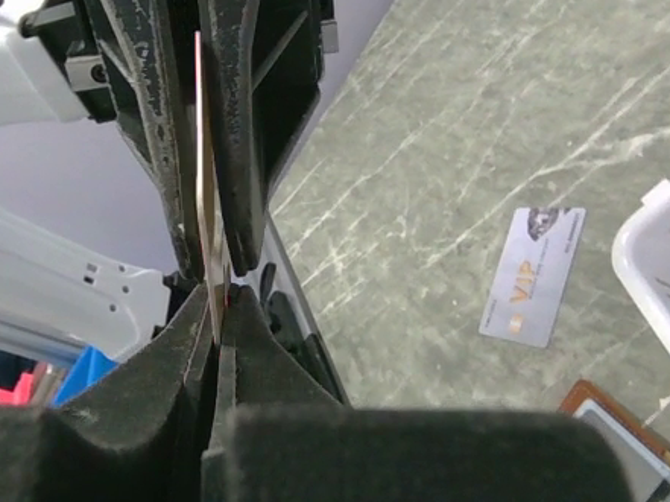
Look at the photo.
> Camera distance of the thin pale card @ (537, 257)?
approx. 40.0 cm
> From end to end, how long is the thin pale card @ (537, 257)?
approx. 8.4 cm
